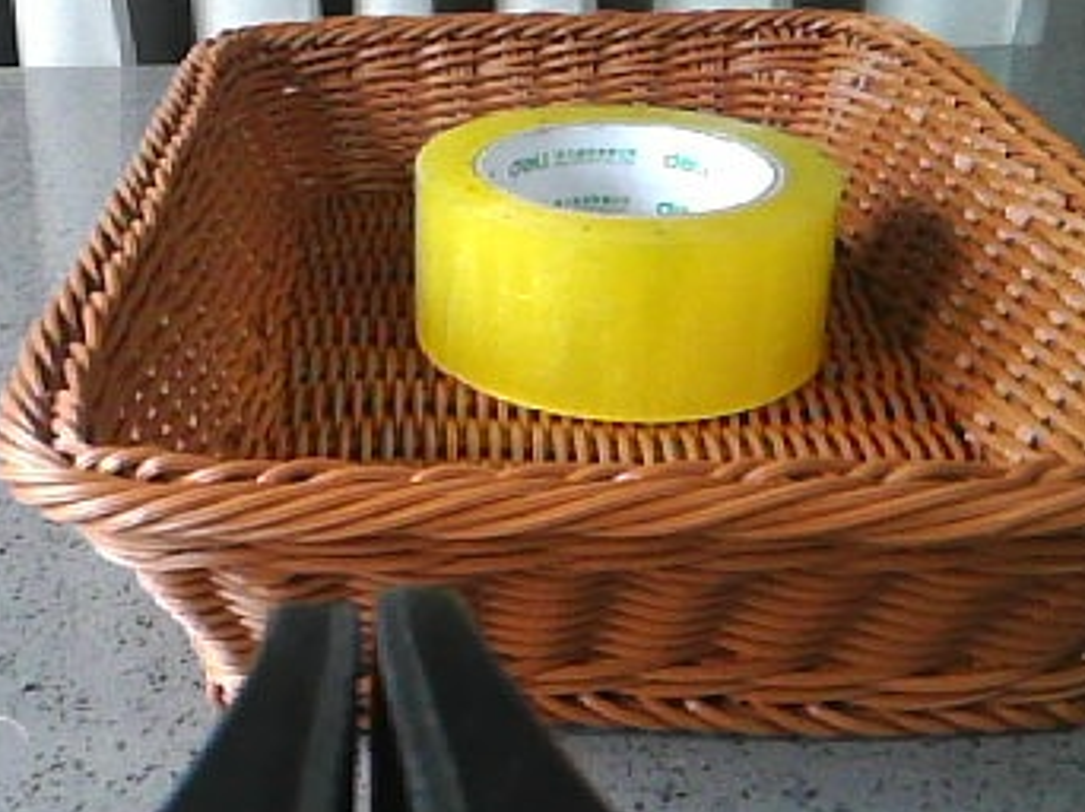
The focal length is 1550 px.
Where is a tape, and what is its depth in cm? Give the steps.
Location: (626, 261)
Endpoints: (417, 263), (829, 263)
Apparent size = 829 - 417 = 412 px
Real size: about 10.6 cm
Distance = focal length * real size / apparent size = 1550 * 10.6 / 412 = 39.9 cm
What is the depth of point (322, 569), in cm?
25.8
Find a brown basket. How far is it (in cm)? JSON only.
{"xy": [1064, 426], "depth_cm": 34.3}
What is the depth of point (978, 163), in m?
0.431
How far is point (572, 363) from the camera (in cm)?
38.6
